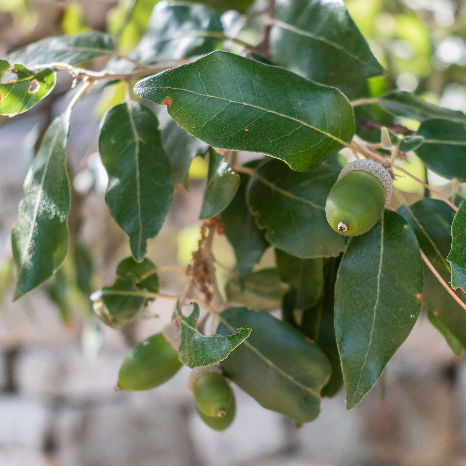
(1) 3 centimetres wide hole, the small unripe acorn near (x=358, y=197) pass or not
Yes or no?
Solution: Yes
